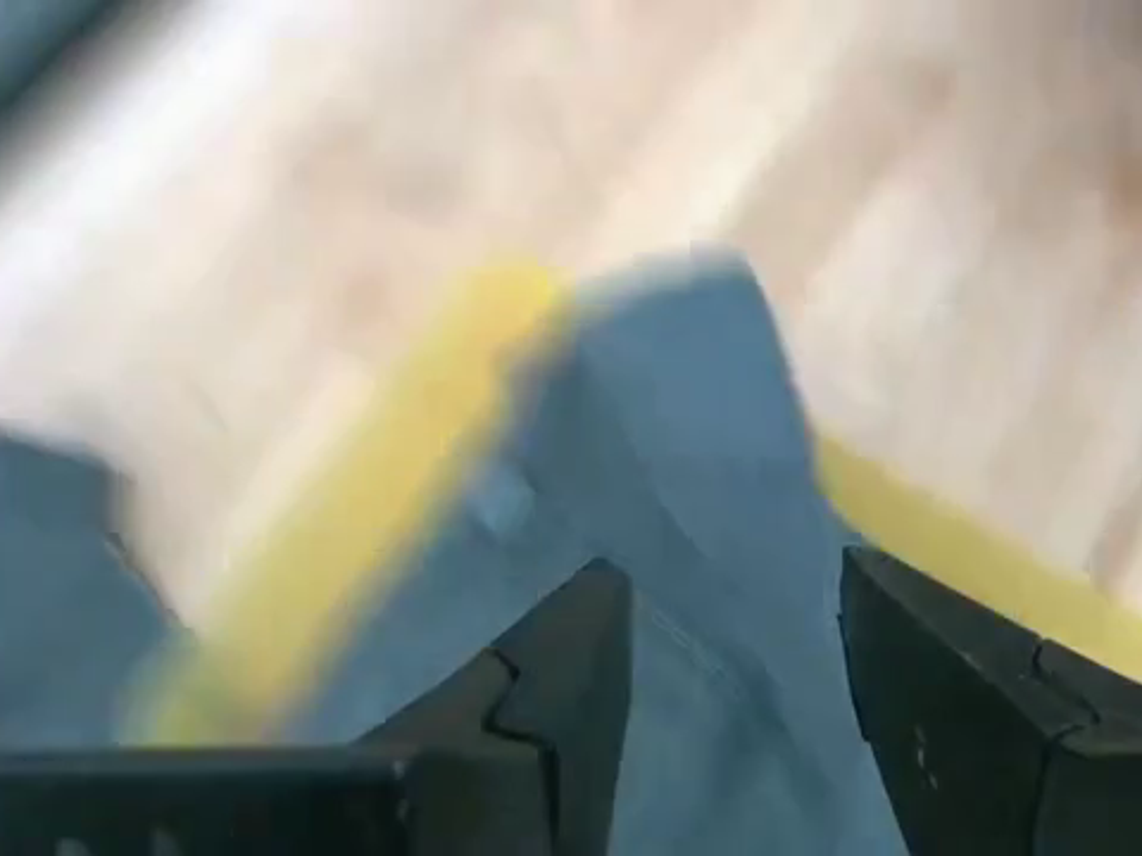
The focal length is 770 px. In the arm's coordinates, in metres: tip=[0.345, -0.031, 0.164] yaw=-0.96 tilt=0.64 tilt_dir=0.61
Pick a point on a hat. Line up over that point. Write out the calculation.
Hat: pixel (676, 476)
Where the gripper would land: (690, 627)
Offset right in the picture ≈ -0.005 m
Offset up in the picture ≈ 0.051 m
Picture right, in the arm's axes = (cos(yaw), sin(yaw)) = (cos(-0.96), sin(-0.96)) = (0.574, -0.819)
Picture up, in the arm's axes = (-sin(yaw), cos(yaw)) = (0.819, 0.574)
Move = offset right × picture right + offset up × picture up = -0.005 × (0.574, -0.819) + 0.051 × (0.819, 0.574) = (0.039, 0.033) m
New position = tip + move = (0.345, -0.031) + (0.039, 0.033) = (0.384, 0.002) m
Length of the move = √(0.039² + 0.033²) = 0.051 m
Lined up already (within 0.02 m)? 0.051 ≥ 0.02, so no
